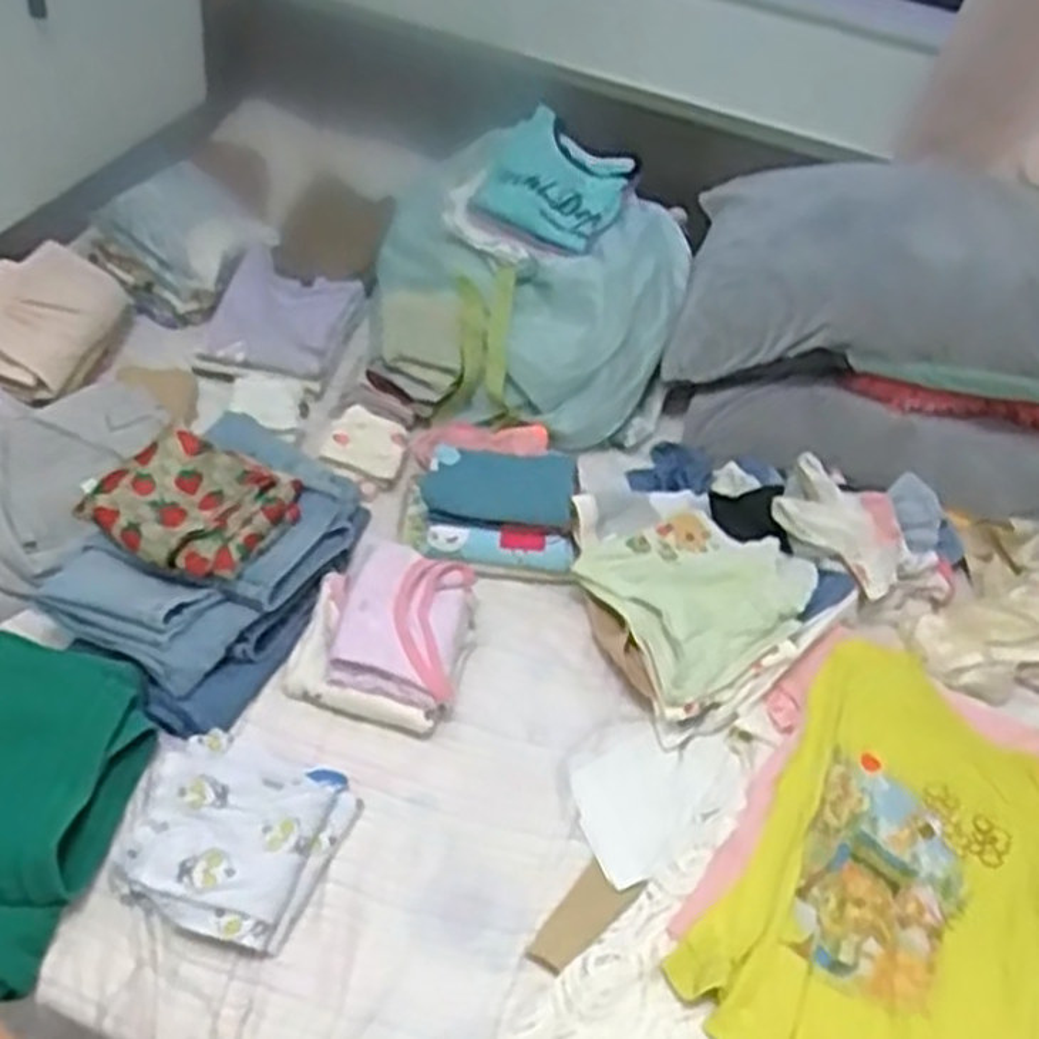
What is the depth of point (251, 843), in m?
0.958
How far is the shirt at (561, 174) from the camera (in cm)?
137.6
